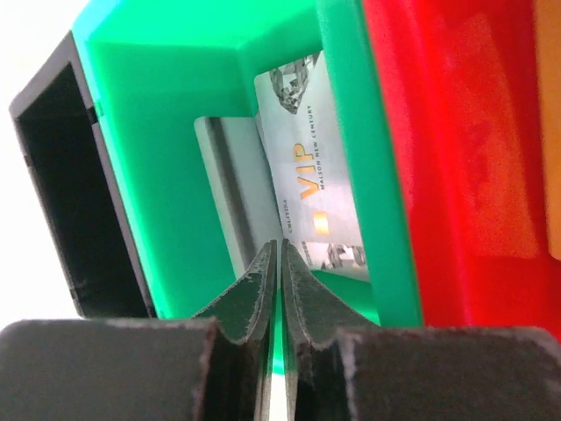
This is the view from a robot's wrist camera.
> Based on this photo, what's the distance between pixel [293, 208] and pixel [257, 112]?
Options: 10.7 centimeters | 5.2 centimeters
5.2 centimeters
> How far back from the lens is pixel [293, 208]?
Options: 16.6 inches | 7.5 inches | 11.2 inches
7.5 inches
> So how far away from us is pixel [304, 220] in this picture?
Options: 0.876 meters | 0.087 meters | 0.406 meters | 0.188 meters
0.188 meters
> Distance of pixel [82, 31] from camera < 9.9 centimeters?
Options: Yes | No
No
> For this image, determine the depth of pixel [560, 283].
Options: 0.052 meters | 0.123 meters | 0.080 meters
0.123 meters
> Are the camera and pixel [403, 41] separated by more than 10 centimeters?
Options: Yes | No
No
